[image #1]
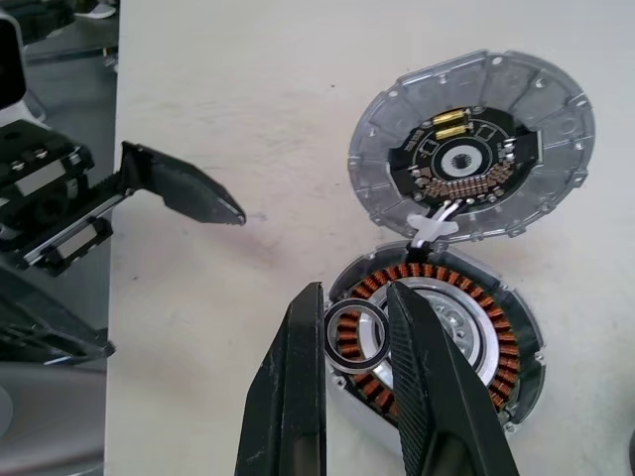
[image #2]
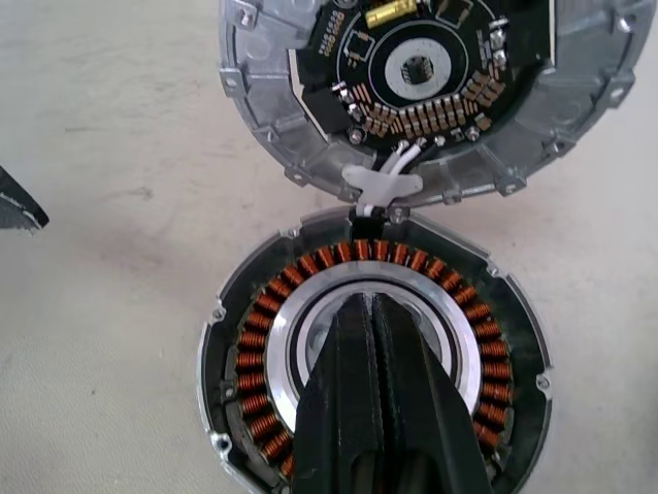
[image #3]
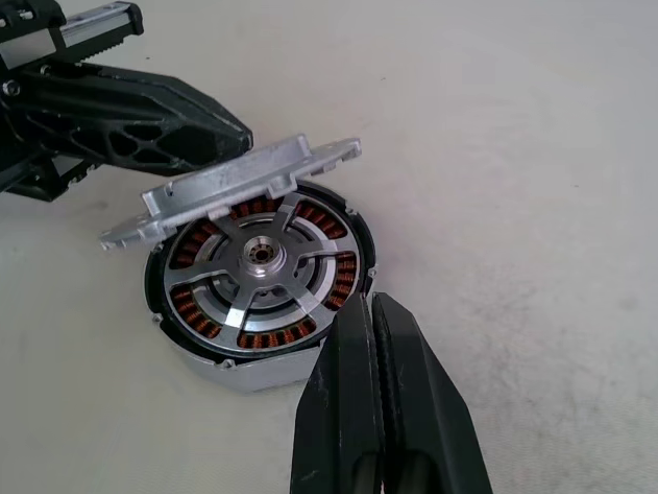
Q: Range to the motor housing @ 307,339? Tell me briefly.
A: Estimated at 14.5 cm.
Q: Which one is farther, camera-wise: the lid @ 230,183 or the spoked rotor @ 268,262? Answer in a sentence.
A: The more distant is the spoked rotor.
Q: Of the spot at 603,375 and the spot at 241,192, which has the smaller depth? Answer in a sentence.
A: It looks like the spot at 241,192 is nearer.
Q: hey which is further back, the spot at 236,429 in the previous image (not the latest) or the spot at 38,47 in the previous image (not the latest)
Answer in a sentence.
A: That would be the spot at 38,47 in the previous image (not the latest).
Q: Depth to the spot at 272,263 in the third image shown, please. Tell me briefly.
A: Depth: 15.9 cm.
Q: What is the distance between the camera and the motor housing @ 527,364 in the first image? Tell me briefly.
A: Estimated at 15.3 cm.
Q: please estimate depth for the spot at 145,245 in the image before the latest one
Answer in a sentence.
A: It's about 15.9 cm away.
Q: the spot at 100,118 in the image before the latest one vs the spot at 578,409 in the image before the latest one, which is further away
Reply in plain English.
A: The spot at 100,118 in the image before the latest one, I'd say.
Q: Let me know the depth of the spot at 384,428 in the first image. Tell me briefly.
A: Estimated at 14.1 cm.
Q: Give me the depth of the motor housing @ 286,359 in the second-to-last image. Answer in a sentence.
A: I'd say 10.9 cm.
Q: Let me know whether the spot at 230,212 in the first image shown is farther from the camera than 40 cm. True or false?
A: False
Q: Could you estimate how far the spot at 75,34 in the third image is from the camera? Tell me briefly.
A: 14.1 cm.
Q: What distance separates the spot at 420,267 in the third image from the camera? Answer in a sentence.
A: I'd say 19.3 cm.
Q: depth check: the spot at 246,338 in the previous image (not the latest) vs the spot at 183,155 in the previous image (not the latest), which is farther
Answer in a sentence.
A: The spot at 183,155 in the previous image (not the latest) is the farther one.
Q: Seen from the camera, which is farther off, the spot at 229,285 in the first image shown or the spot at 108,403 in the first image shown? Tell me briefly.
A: Farther: the spot at 229,285 in the first image shown
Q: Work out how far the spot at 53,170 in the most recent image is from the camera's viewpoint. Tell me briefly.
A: 14.5 cm or so.
